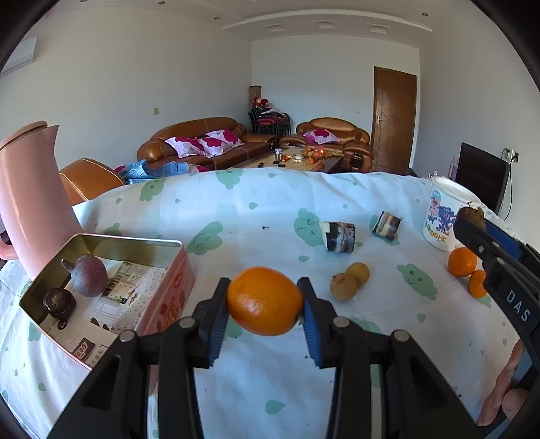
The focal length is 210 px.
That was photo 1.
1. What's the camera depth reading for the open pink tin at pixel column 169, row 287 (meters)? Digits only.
0.16
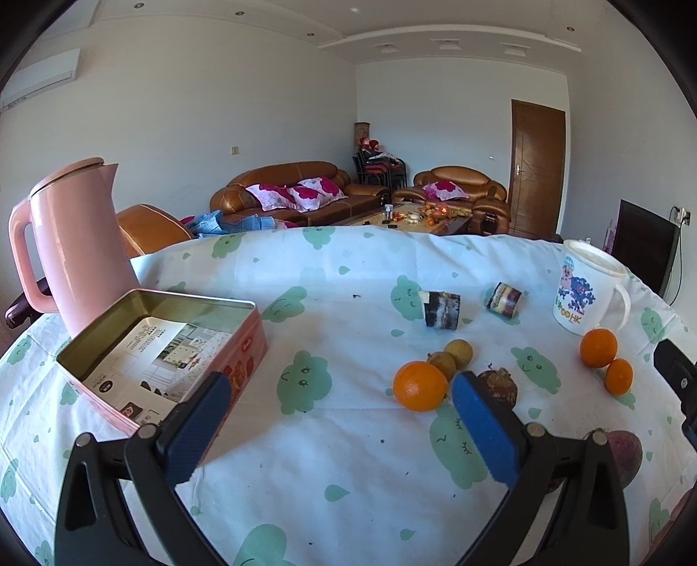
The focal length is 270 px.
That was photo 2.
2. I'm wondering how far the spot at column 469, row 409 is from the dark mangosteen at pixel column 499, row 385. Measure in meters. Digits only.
0.11
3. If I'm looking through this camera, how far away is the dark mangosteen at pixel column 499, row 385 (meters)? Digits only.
0.17
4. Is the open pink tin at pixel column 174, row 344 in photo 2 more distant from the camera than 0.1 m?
yes
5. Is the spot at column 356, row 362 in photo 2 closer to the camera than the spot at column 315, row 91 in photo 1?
yes
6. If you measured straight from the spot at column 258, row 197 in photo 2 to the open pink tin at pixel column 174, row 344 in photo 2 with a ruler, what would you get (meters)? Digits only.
2.31
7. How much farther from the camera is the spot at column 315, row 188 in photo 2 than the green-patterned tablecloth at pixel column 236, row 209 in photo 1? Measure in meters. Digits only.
2.45
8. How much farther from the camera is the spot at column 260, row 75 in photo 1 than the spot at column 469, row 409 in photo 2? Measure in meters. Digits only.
3.50
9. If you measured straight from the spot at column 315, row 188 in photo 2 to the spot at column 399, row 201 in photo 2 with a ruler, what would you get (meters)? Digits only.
1.15
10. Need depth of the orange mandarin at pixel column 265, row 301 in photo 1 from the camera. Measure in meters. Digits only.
0.09
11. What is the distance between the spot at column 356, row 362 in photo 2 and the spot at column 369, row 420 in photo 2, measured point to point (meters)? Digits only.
0.06
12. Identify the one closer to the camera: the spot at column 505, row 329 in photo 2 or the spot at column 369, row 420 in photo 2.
spot at column 369, row 420 in photo 2
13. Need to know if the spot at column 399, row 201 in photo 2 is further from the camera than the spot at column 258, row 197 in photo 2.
yes
